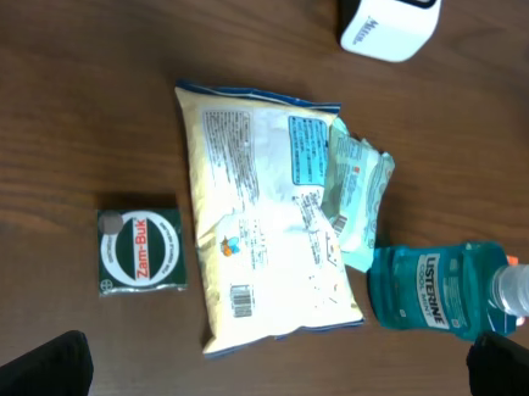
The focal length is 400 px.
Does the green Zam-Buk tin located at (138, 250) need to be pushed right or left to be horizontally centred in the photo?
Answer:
Right
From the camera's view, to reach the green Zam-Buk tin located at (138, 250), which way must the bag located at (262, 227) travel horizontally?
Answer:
Left
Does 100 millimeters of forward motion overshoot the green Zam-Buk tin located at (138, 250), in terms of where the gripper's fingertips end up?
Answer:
No
